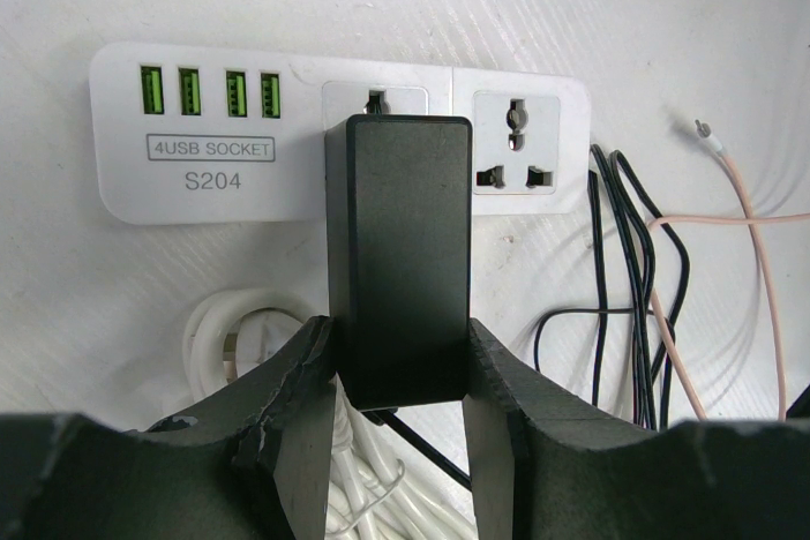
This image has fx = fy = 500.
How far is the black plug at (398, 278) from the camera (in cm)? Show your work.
Actual span ≈ 7.3 cm
Edges: (398, 114), (398, 406)
Span in the image = 406 − 114 = 292 px
Depth = focal length × actual span / span in the image = 500 × 7.3 / 292 = 12.5 cm
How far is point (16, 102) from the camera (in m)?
0.140
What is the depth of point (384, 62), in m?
0.176
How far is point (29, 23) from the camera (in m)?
0.140
